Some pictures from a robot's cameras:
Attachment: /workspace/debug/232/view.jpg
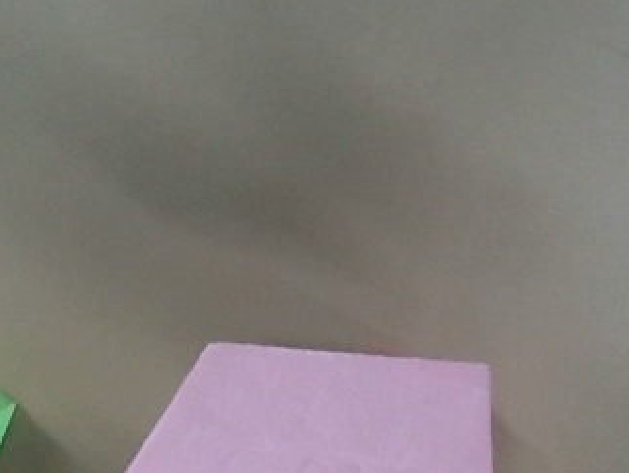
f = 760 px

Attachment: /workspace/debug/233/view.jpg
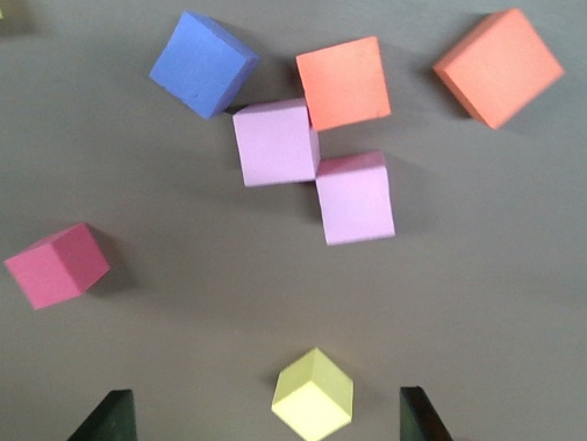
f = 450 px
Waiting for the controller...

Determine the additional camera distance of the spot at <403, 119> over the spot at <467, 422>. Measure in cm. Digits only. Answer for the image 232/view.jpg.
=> 16.3
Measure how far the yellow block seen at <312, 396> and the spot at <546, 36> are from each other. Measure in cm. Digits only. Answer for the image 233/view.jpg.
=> 39.2
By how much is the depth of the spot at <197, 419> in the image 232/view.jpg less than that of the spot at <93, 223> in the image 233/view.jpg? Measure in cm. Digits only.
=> 34.2
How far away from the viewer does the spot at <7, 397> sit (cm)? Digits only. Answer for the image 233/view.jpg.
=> 59.9
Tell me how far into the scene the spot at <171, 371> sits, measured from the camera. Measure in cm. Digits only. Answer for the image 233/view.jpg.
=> 54.5
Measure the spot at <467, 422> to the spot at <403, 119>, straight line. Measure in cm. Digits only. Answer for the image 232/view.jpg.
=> 18.2
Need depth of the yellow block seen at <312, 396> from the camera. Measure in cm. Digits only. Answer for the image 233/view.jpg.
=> 45.9
